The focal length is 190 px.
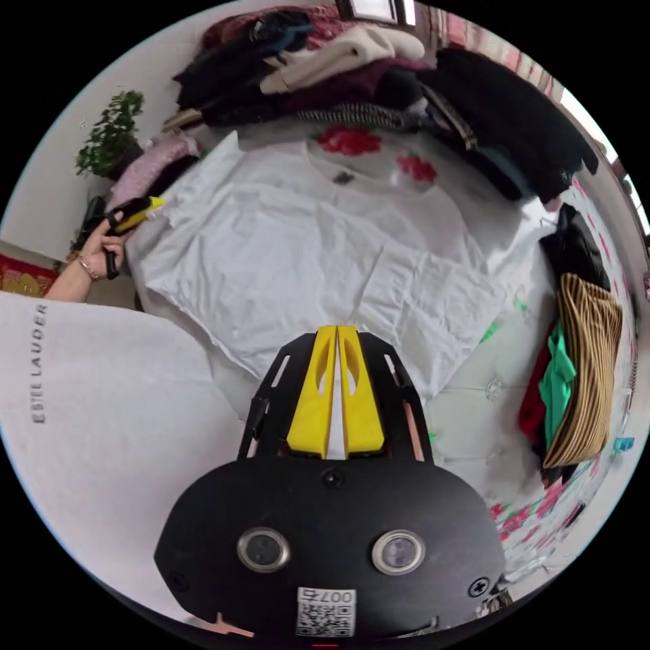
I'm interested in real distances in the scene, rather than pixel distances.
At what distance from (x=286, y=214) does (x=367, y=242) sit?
0.124 meters

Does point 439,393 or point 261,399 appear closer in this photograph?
point 261,399

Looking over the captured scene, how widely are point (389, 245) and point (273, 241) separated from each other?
5.83 inches

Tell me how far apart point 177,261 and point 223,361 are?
187 mm

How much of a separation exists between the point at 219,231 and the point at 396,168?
0.973ft

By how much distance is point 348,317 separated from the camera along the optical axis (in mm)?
198

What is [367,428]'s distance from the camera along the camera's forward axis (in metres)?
0.062

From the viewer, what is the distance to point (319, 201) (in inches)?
9.10

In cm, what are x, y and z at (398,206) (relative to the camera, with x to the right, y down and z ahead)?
(9.8, -16.9, 21.6)

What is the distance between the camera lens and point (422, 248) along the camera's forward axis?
8.07 inches

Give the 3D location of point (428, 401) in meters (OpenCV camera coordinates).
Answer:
(0.121, 0.083, 0.198)

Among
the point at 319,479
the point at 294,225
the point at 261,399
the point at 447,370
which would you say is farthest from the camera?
the point at 294,225

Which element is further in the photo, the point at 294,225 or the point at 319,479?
the point at 294,225

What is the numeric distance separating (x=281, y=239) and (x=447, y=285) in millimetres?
212

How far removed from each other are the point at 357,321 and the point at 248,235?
0.193 metres

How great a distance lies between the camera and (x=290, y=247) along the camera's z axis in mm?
228

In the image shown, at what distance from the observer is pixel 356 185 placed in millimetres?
229

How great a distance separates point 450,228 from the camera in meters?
0.203

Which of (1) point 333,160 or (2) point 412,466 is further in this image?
(1) point 333,160

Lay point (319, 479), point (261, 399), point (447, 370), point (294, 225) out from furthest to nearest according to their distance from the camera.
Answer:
point (294, 225)
point (447, 370)
point (261, 399)
point (319, 479)

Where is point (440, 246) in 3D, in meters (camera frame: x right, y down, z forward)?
(0.146, -0.109, 0.203)

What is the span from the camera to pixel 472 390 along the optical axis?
0.190 m

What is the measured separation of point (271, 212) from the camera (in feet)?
0.770
